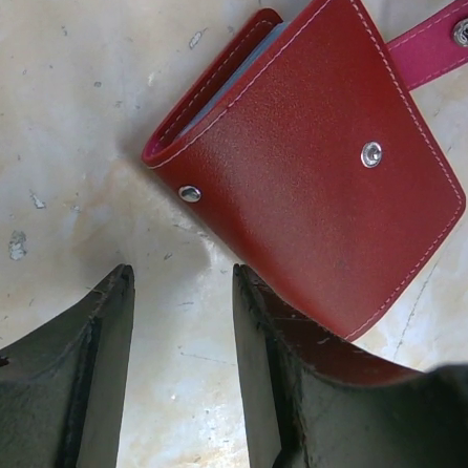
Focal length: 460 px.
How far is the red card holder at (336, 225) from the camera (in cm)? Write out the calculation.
True span ≈ 8.0 cm
Edge pixels: (234, 252), (401, 78)
Apparent span = sqrt((401 - 234)^2 + (252 - 78)^2) = 241 px
Depth = focal length * true span / apparent span = 460 * 8.0 / 241 = 15.3 cm
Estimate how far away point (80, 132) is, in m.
0.14
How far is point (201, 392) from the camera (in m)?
0.17
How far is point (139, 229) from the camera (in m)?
0.15
